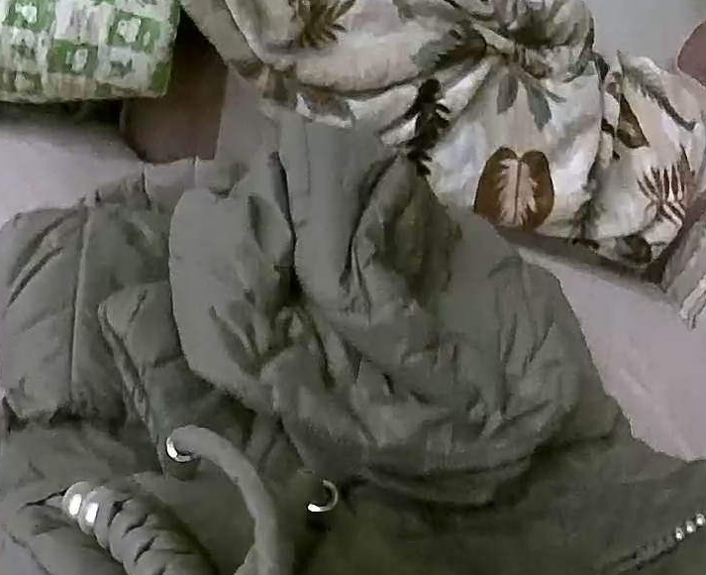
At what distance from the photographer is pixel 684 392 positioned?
0.716 metres

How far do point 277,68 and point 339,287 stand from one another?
1.240ft

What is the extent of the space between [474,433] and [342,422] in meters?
0.088

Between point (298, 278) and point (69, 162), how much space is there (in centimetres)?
35.1

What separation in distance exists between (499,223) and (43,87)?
56.3 cm

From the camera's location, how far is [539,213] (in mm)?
793

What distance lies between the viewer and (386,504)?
1.083 ft

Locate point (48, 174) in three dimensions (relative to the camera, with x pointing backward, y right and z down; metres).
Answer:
(-0.527, -0.280, -0.119)

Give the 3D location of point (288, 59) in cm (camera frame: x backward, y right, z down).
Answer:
(-62.9, -5.6, -24.7)

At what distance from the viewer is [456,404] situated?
13.55 inches

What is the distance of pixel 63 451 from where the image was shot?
26.9cm

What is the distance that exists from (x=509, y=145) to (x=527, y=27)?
24.7 cm

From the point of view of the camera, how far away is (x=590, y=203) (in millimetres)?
810

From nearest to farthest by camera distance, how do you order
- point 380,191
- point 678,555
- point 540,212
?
point 678,555 → point 380,191 → point 540,212

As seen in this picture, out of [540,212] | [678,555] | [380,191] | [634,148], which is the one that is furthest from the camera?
[634,148]

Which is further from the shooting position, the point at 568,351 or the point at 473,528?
the point at 568,351

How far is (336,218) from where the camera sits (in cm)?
35.0

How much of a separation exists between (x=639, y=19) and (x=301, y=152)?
0.986 m

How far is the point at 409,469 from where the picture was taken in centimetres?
31.9

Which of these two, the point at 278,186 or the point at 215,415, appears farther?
the point at 278,186

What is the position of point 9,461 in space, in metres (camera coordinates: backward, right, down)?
(-0.262, -0.171, 0.083)

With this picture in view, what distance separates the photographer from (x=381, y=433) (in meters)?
0.308
